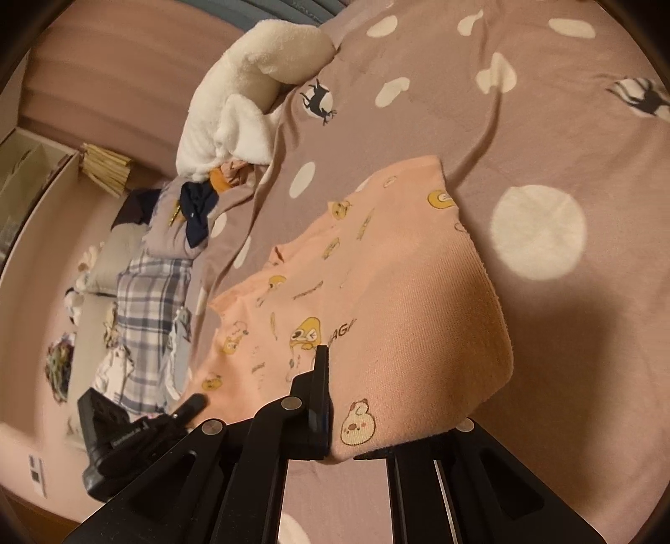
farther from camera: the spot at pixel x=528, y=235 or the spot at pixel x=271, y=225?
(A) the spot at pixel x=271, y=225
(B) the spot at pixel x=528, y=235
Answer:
A
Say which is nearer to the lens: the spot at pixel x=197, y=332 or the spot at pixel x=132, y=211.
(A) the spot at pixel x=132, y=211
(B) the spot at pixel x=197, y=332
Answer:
B
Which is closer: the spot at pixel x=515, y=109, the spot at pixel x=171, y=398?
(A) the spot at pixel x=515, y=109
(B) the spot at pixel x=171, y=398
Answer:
A
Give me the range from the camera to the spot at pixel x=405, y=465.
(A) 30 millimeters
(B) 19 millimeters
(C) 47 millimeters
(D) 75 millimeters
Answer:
C
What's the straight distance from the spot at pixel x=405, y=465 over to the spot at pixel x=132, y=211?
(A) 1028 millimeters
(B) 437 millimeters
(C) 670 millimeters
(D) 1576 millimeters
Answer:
D
